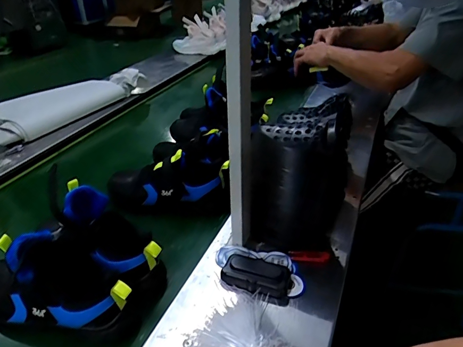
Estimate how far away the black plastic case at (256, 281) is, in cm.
58.7
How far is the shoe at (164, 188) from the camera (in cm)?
79.2
